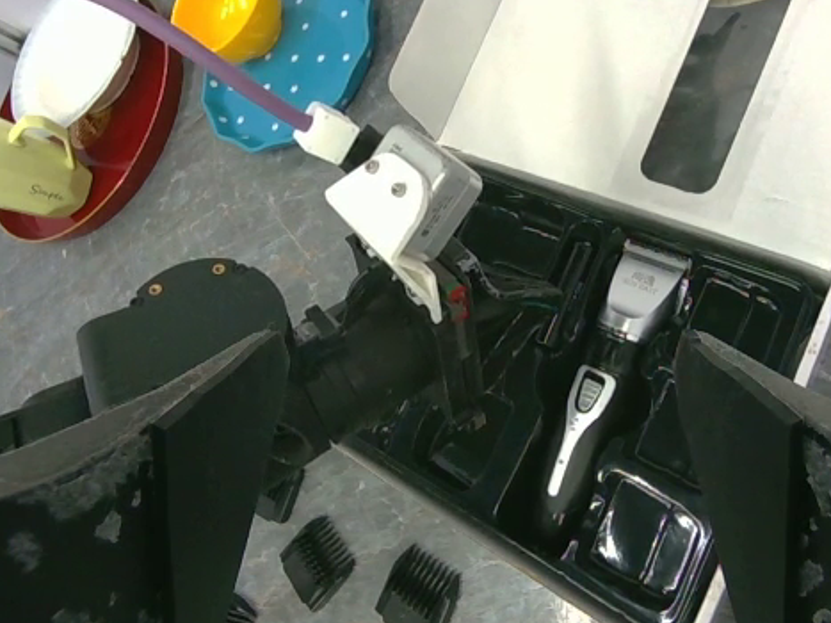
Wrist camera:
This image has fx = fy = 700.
Toward the box at (634,16), the clipper must move in the image in this vertical direction: up.
From the camera's view, the hand is located, with respect to the clipper, on the left.
On the horizontal axis of the image, the box at (634,16) is positioned relative to the gripper on the right.
